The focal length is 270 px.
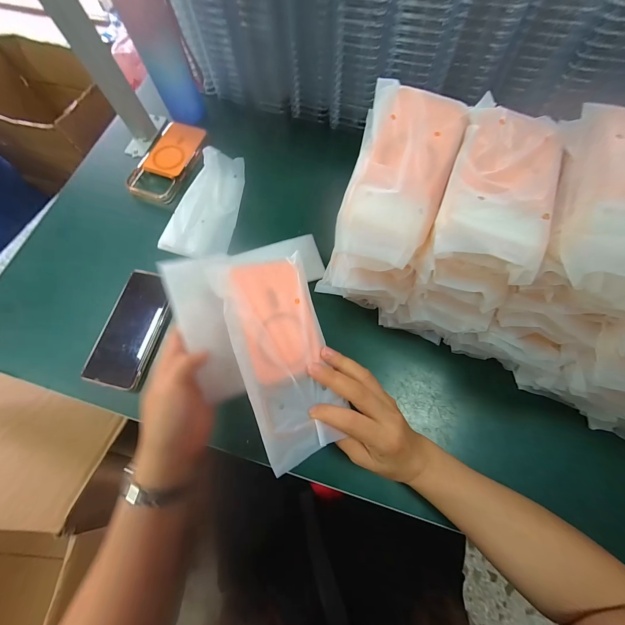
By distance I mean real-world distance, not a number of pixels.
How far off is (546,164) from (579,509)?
20.39 inches

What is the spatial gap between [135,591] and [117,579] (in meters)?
0.022

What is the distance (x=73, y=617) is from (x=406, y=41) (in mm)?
709

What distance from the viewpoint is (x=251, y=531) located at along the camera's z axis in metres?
0.456

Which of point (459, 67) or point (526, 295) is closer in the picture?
point (526, 295)

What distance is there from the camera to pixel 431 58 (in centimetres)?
36.5

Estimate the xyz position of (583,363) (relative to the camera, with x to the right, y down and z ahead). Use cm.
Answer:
(24.8, 4.7, 24.4)

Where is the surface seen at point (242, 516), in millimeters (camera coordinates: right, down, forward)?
(-121, 352, 460)

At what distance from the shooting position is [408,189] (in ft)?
0.791

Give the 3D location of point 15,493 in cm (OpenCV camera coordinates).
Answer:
(-35.6, 21.8, 32.1)

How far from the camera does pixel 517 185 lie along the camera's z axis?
216mm

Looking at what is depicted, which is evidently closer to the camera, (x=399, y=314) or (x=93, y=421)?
(x=399, y=314)

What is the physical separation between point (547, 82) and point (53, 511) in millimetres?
829

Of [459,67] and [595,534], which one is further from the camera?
[595,534]

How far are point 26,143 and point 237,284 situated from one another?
1557 mm

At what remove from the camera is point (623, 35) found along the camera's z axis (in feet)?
0.999

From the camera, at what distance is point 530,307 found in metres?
0.238

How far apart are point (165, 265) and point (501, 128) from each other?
1.113 feet

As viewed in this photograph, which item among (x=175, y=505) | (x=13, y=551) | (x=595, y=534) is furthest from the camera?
(x=13, y=551)

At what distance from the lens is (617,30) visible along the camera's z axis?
0.995ft

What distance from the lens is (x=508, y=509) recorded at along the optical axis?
10.04 inches

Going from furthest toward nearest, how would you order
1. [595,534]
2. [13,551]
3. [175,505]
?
[13,551]
[595,534]
[175,505]

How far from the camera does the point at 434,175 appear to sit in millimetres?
252
